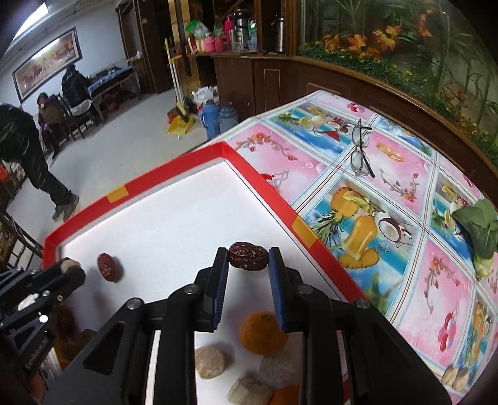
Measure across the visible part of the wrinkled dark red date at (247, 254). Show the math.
True size ≈ 1.9 cm
Edges: (244, 270), (251, 243)
Apparent size = √((251 - 244)² + (270 - 243)²) = 28 px
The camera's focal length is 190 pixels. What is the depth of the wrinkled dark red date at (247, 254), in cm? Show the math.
Depth = focal length × true size / apparent size = 190 × 1.9 / 28 = 12.9 cm
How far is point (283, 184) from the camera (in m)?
0.207
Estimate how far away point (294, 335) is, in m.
0.111
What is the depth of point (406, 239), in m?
0.153
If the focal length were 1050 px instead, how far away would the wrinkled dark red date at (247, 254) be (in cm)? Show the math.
Depth = focal length × true size / apparent size = 1050 × 1.9 / 28 = 71.2 cm
